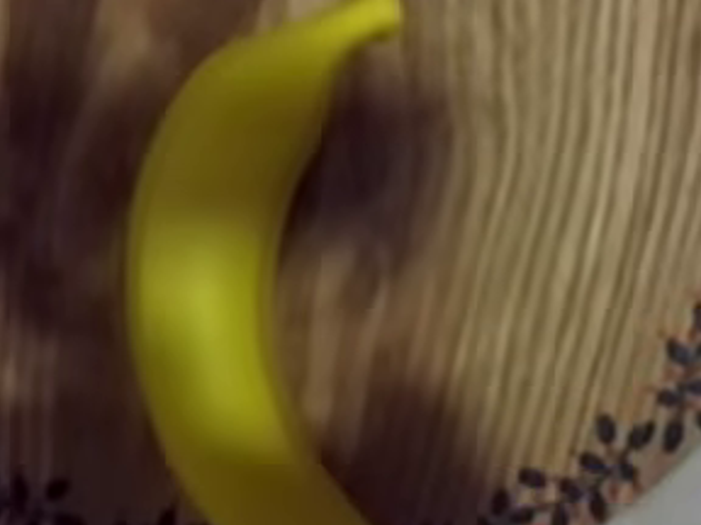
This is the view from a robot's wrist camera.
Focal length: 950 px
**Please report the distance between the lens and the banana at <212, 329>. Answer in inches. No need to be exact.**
8

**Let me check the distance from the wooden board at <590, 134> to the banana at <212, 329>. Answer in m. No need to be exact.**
0.11

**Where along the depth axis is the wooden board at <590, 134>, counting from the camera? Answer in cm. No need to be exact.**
24

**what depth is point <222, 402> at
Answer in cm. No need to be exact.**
21

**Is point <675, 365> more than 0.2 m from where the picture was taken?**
yes

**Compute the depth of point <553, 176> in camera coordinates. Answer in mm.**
242

